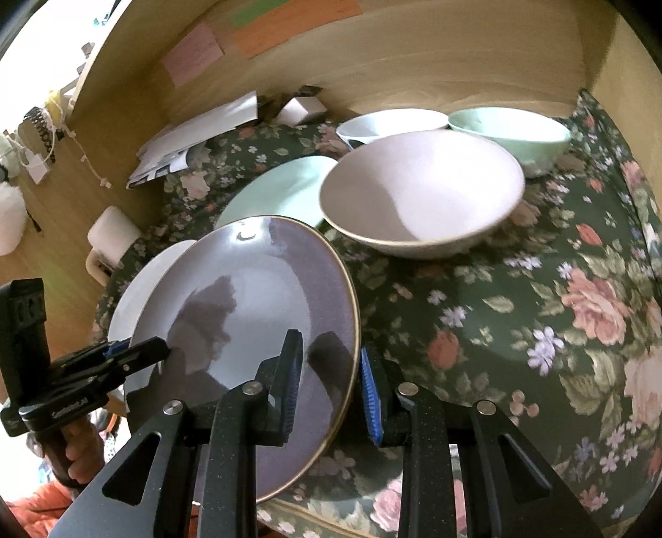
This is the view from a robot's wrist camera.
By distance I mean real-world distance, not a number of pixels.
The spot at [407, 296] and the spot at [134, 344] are 220 mm apart.
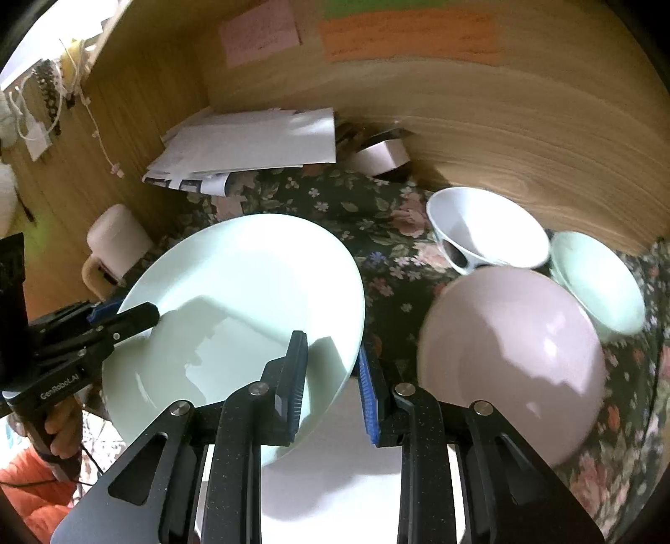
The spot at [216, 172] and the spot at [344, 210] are 145 mm apart.
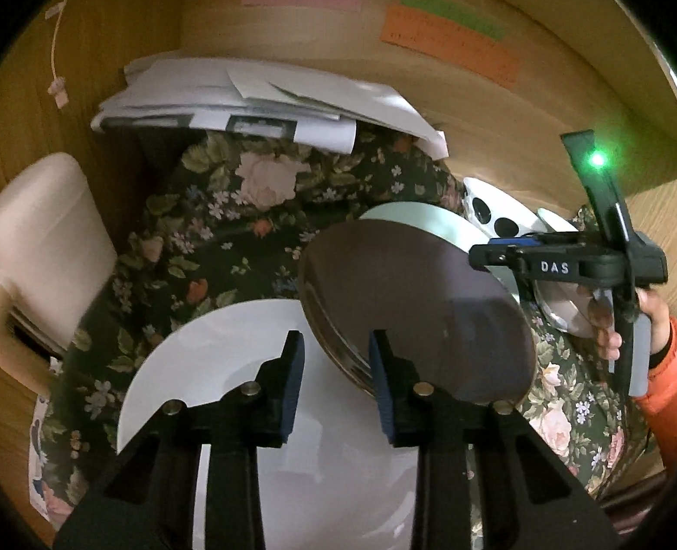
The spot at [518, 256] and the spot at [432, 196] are 151 mm apart.
